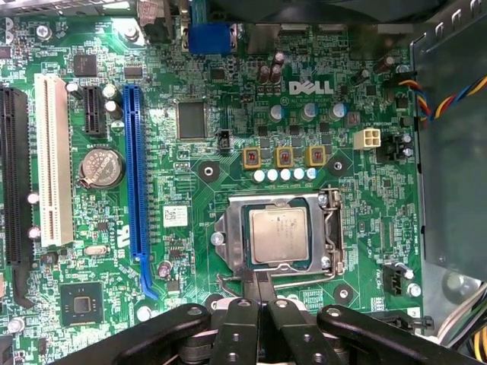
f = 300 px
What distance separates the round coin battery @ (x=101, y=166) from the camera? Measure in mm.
From where the picture was taken, the round coin battery @ (x=101, y=166) is about 159 mm away.
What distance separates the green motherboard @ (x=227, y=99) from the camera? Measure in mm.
From where the picture was taken, the green motherboard @ (x=227, y=99) is about 172 mm away.
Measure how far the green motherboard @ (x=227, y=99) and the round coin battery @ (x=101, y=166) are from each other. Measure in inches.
The estimated distance from the round coin battery @ (x=101, y=166) to the green motherboard @ (x=227, y=99) is 3.1 in.
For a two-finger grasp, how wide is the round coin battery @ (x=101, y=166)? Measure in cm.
To fit around the round coin battery @ (x=101, y=166), the fingers should spread 2.3 cm.
